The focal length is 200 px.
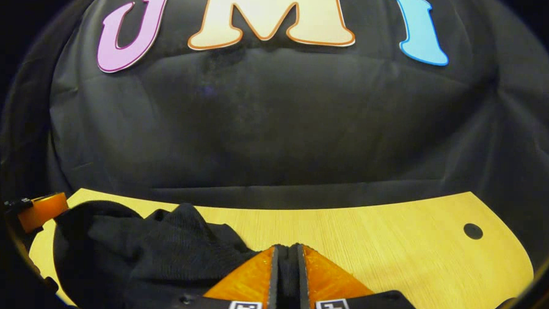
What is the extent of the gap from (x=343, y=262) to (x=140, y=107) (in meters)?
0.52

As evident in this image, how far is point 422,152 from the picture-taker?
44.7cm

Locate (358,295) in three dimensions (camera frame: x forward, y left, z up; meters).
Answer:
(0.064, -0.038, -0.072)

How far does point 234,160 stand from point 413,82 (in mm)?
476

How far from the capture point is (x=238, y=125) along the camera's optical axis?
411 mm

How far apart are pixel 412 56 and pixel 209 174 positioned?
1.934 feet

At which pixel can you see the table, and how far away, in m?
(398, 254), 0.202 m

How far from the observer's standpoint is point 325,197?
0.48 m

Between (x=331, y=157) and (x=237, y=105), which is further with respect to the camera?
(x=331, y=157)

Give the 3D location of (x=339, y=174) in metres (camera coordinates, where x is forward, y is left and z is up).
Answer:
(0.466, -0.158, -0.051)

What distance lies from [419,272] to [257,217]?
267 millimetres

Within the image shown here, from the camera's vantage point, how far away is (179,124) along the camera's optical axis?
0.40m

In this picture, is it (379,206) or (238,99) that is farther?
(238,99)

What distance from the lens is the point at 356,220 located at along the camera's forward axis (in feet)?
0.94

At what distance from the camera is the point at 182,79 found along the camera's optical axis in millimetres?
369

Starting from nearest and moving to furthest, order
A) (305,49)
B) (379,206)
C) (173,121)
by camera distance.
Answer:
(379,206), (305,49), (173,121)

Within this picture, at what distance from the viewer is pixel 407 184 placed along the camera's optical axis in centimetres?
48.6

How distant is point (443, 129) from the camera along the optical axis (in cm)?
41.7

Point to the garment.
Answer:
[141,254]
